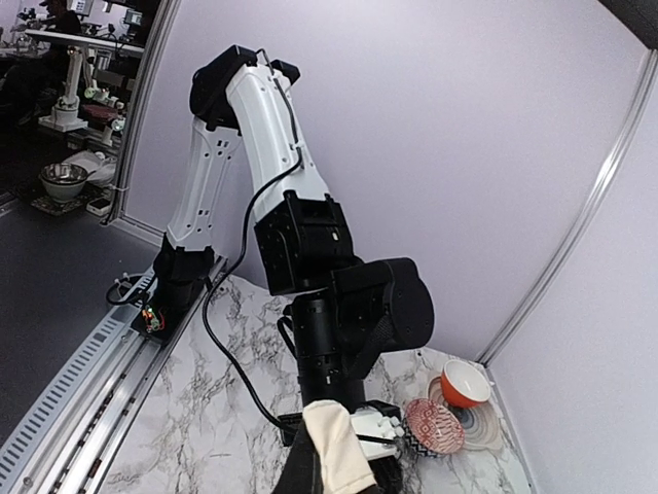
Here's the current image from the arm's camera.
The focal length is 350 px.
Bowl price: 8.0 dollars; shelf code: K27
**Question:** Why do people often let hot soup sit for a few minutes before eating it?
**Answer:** They let it cool so it doesn't burn their mouth.

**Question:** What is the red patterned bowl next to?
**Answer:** It is next to a plain orange bowl with a white inside.

**Question:** How far away does the point at 535,175 sit from the point where this was shot? Report lengths in m.
**Answer:** 0.694

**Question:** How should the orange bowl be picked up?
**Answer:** Grip the rim gently and keep it level.

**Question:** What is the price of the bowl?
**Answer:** 8.0 dollars

**Question:** depth from camera for the point at 315,214
Report lengths in m.
**Answer:** 0.308

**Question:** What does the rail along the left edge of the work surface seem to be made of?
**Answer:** Metal, probably aluminium.

**Question:** Are the camera and the red patterned dish at pixel 432,425 more than 1 meter apart? (Y/N)
**Answer:** N

